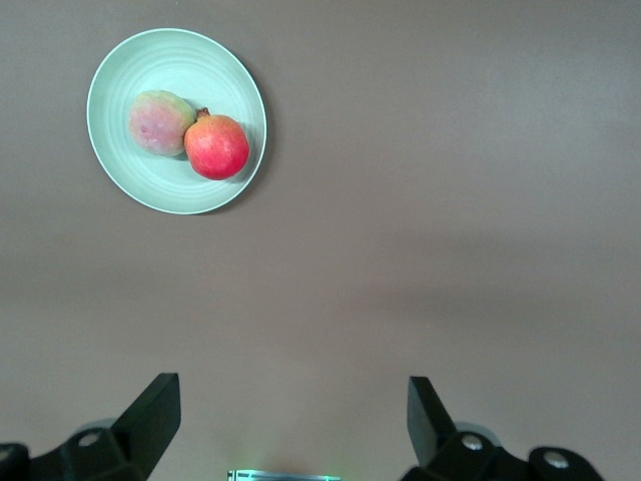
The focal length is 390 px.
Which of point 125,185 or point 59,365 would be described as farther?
point 59,365

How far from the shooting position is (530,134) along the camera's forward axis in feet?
1.707

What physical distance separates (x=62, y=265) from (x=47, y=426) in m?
0.289

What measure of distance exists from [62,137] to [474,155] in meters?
0.558

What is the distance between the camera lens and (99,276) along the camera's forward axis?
0.568 meters

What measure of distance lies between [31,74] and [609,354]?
0.925 meters

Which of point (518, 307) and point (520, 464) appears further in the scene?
point (518, 307)

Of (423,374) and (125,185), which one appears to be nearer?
(125,185)

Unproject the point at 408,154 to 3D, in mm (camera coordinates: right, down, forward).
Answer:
(115, -118, 526)

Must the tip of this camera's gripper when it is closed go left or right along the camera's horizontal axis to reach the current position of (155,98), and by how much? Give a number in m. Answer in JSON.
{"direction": "left", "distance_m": 0.184}

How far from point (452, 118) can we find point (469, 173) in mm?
78

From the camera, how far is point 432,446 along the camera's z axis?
11.6 cm

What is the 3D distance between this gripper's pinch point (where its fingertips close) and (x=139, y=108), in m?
0.404

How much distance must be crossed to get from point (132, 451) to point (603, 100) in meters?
0.635

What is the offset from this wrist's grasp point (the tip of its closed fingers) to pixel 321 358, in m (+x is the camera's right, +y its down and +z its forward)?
(0.008, 0.121, 0.441)

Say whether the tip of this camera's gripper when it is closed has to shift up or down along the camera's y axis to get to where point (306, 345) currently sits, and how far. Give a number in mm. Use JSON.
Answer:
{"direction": "down", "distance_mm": 99}

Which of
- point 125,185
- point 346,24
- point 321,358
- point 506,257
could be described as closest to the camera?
point 346,24

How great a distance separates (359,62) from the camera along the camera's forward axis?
0.496 meters

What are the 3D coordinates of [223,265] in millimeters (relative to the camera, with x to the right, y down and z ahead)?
(-144, 33, 565)

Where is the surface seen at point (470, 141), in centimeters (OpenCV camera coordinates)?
(19.9, -13.6, 52.2)

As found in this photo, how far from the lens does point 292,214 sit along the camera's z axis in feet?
1.793

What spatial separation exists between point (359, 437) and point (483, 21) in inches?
25.24

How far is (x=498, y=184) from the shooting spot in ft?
1.762

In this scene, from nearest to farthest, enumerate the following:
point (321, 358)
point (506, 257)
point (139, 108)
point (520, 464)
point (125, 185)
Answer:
1. point (520, 464)
2. point (139, 108)
3. point (125, 185)
4. point (506, 257)
5. point (321, 358)

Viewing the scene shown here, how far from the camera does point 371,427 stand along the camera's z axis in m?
0.639

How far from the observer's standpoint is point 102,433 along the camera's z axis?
0.109 meters

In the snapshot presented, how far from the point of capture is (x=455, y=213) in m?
0.547
